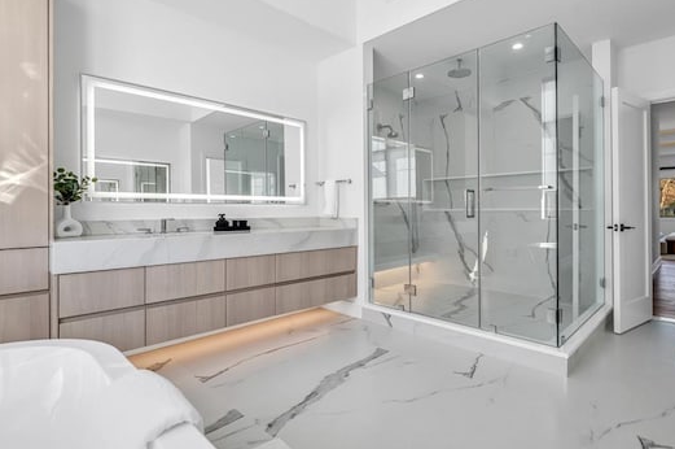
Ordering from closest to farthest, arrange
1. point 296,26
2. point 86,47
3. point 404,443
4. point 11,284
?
1. point 404,443
2. point 11,284
3. point 86,47
4. point 296,26

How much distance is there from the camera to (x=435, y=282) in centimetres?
325

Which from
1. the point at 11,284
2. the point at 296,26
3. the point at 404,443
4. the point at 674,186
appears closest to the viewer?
the point at 404,443

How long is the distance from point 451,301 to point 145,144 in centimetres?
276

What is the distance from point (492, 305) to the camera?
2890 millimetres

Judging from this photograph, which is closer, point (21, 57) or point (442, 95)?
point (21, 57)

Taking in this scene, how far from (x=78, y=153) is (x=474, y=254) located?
10.1ft

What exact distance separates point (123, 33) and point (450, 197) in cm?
287

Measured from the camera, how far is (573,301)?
2603 millimetres

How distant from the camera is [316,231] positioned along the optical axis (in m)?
3.21

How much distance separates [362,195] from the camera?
11.5 feet

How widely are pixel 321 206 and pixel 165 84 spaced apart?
1.79m

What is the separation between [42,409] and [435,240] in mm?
2804

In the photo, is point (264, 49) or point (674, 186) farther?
point (674, 186)

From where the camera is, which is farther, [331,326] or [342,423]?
[331,326]

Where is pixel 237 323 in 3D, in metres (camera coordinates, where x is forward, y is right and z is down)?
(2.75, -0.72, 0.72)

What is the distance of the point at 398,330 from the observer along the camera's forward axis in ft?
10.2

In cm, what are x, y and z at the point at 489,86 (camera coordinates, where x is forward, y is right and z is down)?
(293, 129, -117)

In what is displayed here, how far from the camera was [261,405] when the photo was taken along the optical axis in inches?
77.1

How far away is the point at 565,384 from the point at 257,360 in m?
1.92

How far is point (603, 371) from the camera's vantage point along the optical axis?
221cm

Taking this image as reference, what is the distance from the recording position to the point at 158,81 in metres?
2.87

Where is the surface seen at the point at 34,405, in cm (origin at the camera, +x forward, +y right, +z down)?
(132, -101, 60)
